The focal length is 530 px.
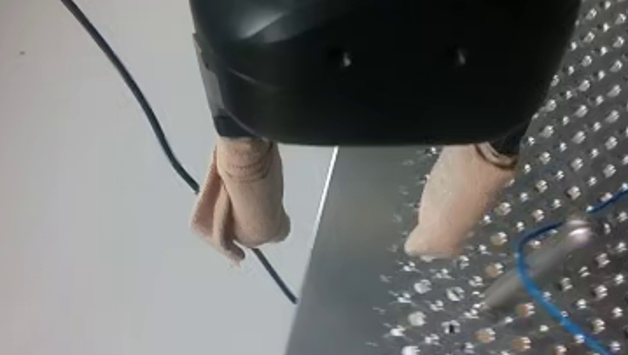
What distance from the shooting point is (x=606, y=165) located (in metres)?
0.339

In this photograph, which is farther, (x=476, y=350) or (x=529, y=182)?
(x=529, y=182)

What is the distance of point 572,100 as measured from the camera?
0.358 meters

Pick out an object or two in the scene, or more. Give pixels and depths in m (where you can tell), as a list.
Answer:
- cable (557,310)
- metal post (537,263): 0.210 m

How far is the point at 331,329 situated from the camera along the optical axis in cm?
31.8

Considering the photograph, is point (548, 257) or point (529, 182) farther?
point (529, 182)

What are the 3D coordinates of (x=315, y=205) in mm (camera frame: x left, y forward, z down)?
(-1, 351, 19)

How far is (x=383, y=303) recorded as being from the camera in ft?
1.051

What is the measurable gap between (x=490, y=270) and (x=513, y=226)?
32mm

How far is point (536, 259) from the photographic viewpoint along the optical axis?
0.210 meters

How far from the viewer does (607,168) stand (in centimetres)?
33.8

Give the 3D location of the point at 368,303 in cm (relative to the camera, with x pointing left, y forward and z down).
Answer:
(-3.3, 32.1, 7.7)

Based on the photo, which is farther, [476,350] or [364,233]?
[364,233]

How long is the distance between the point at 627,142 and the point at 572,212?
62mm

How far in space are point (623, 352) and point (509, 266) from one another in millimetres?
77

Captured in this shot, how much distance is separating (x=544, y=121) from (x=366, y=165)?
12.2 cm

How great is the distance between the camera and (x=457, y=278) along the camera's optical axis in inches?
12.67

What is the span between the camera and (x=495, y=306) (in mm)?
300
